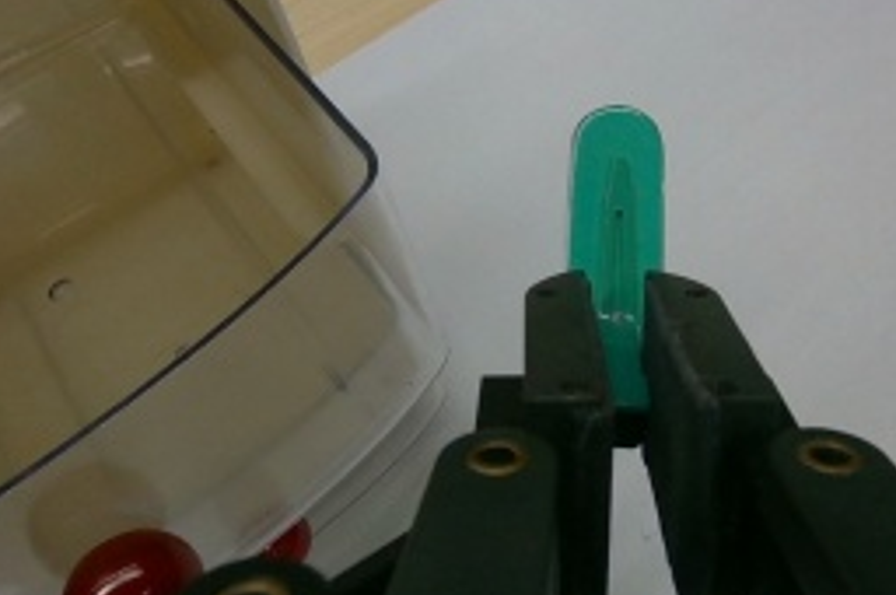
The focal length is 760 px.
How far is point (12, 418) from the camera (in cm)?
25.4
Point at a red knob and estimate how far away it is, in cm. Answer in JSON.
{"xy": [134, 572], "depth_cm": 10.1}
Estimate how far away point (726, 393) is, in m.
0.08
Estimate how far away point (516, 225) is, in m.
0.30
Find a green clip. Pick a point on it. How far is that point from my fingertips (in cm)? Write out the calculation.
Where the fingertips would meet: at (618, 334), depth ~ 11.4 cm
Green clip: at (617, 243), depth ~ 13.1 cm
Forward = object depth - fingertip depth = 13.1 - 11.4 = 1.7 cm
Right of the fingertips ~ 0.1 cm
Down from the fingertips ~ -1.4 cm
Distance = sqrt(forward**2 + right**2 + down**2) = sqrt(1.7**2 + 0.1**2 + (-1.4)**2) = 2.2 cm
